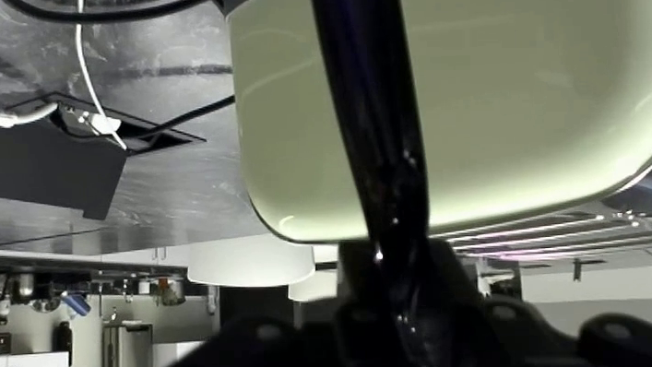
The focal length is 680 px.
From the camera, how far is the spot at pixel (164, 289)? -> 475 centimeters
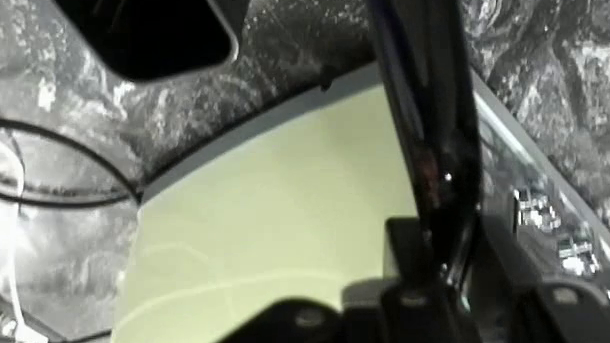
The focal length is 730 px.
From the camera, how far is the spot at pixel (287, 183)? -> 40 centimeters
